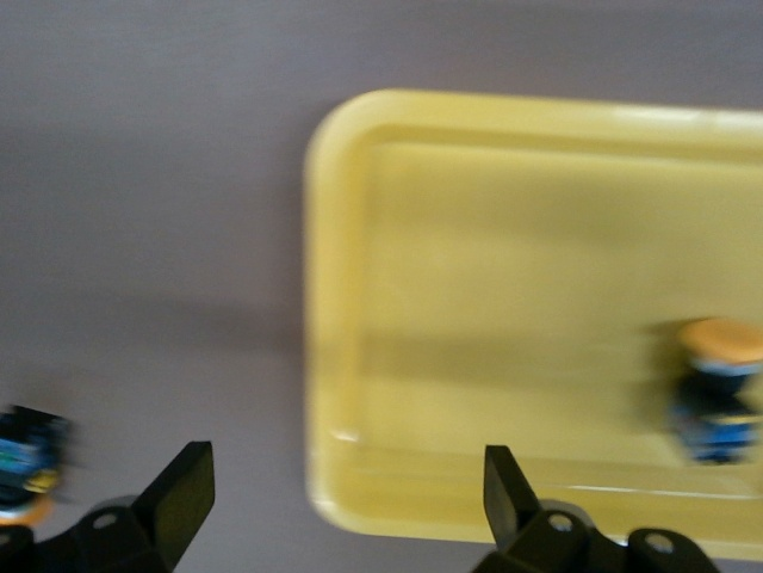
If this image were projected onto a see-through screen, is the yellow-capped button @ <727, 340> on the left or right for viewers on the projector's side?
Right
The yellow-capped button @ <727, 340> should sit in the middle of the final image. Adding canvas is not allowed, only trimming: which side, right or left?
Left
Looking at a transparency of this image from its reverse side, is the yellow tray @ <513, 251> to the left or right?
Left
If this photo were rotated 360 degrees, which side would the yellow tray @ <513, 251> be on, left or right?
Right
